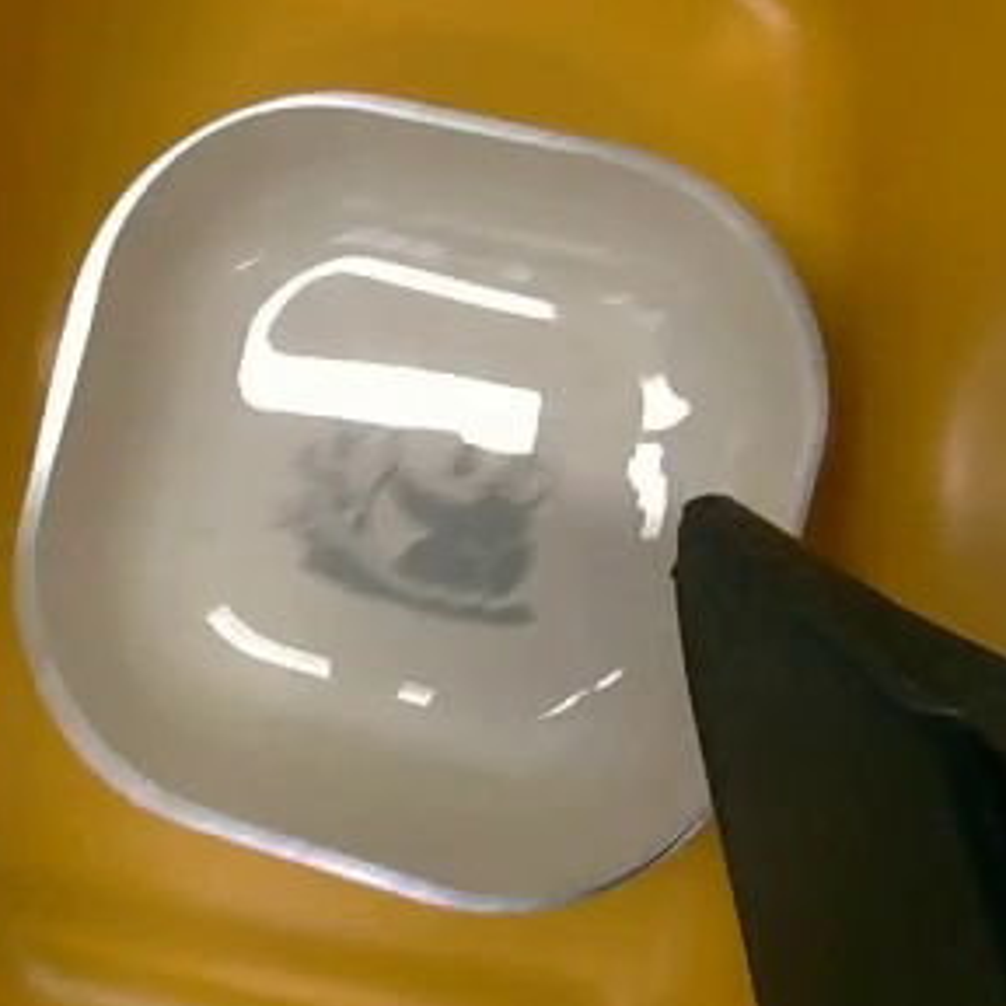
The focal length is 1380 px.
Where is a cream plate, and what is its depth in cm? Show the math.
Position in the image: (406, 368)
Endpoints: (301, 862), (522, 126)
Size in pixels = √((522 − 301)² + (862 − 126)²) = 768 px
Physical size ≈ 14.4 cm
Depth = focal length × physical size ÷ size in pixels = 1380 × 14.4 ÷ 768 = 25.9 cm
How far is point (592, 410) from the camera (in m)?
0.28
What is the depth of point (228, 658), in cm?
28.4
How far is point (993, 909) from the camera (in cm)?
7.4
